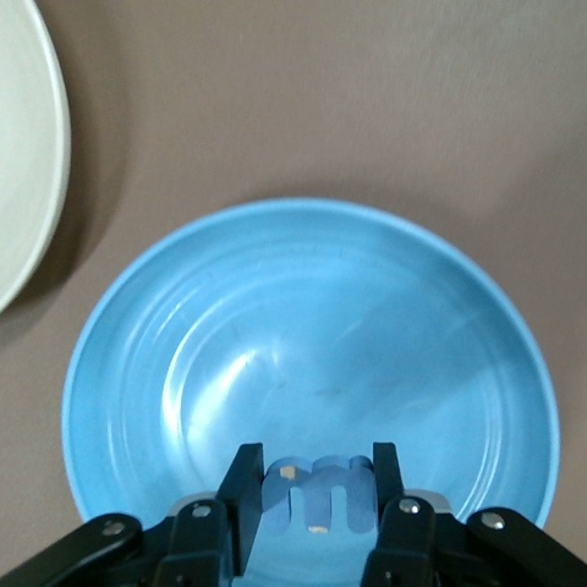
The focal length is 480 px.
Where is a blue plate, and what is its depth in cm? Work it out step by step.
Pixel: (313, 329)
Opposite edges: (71, 364), (541, 361)
Span in pixels = √((541 - 71)² + (364 - 361)²) = 470 px
Real span ≈ 18.1 cm
Distance = focal length · real span / span in pixels = 480 · 18.1 / 470 = 18.5 cm
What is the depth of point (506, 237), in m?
0.195
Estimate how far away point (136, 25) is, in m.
0.191
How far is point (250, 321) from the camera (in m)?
0.203
